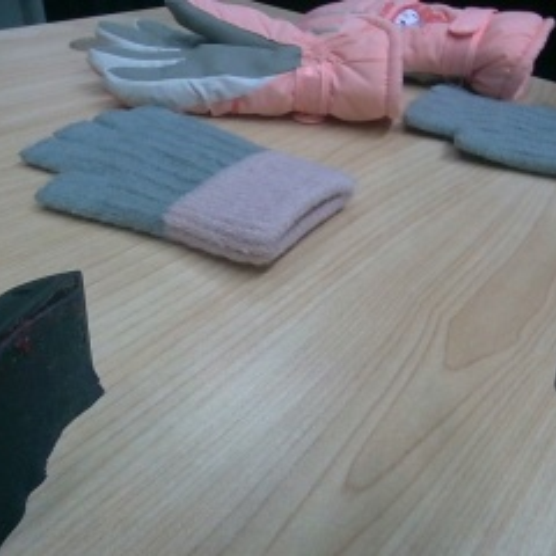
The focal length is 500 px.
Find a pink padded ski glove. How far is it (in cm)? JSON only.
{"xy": [258, 68], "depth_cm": 30.9}
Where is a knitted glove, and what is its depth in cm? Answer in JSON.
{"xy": [161, 177], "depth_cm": 23.7}
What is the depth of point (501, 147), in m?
0.29
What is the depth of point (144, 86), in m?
0.30
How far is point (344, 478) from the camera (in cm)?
13.6
